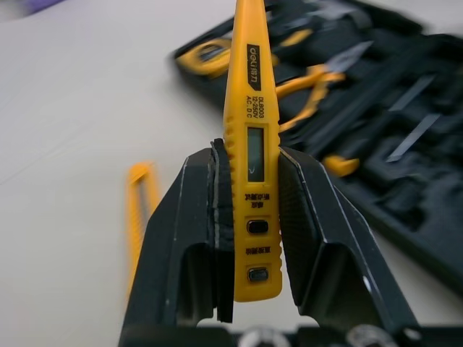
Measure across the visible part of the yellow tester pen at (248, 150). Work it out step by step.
True size ≈ 1.6 cm
Edges: (227, 151), (279, 150)
Apparent size = √((279 − 227)² + (151 − 150)²) = 52 px
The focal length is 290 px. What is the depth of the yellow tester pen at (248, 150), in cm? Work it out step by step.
Depth = focal length × true size / apparent size = 290 × 1.6 / 52 = 8.9 cm
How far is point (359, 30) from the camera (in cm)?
32.2
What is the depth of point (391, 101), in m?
0.272
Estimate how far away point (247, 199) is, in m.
0.082
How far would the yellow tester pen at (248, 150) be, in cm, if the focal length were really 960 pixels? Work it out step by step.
Depth = focal length × true size / apparent size = 960 × 1.6 / 52 = 29.5 cm
